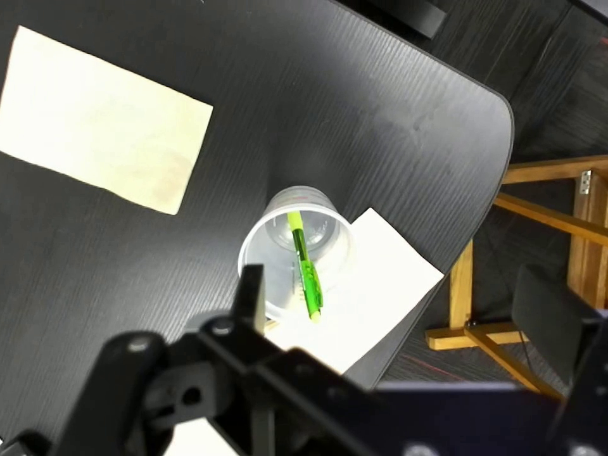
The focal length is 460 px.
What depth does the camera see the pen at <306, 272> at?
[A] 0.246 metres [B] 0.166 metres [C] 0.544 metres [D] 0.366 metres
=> [D]
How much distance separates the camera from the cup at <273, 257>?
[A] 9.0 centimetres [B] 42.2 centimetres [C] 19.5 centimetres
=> [B]
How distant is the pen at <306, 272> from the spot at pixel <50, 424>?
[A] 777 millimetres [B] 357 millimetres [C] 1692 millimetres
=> [B]
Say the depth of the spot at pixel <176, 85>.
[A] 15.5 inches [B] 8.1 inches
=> [A]
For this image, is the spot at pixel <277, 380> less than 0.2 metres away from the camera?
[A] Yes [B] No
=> [A]
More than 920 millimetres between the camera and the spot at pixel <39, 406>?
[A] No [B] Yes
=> [A]
